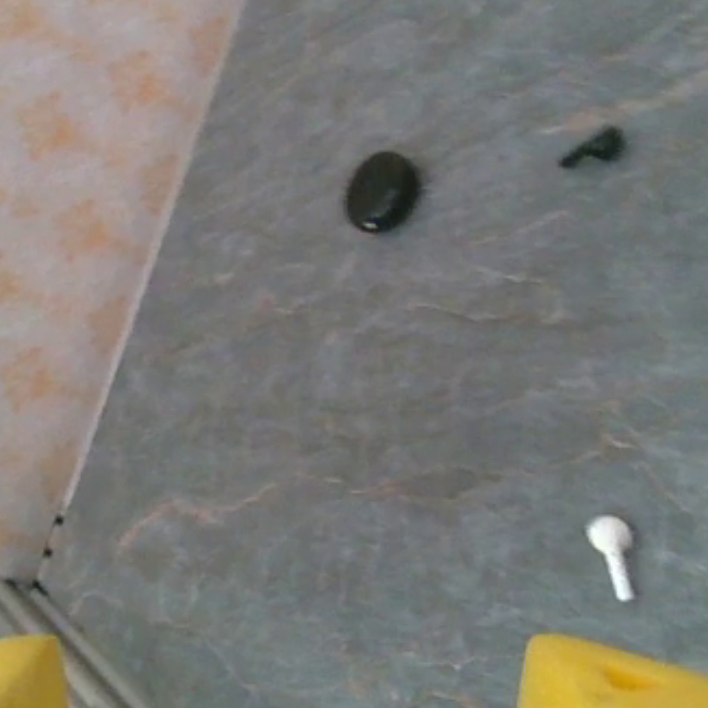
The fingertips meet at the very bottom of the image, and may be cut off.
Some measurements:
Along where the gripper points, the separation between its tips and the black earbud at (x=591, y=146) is 33.3 cm.
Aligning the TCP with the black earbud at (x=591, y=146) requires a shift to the right.
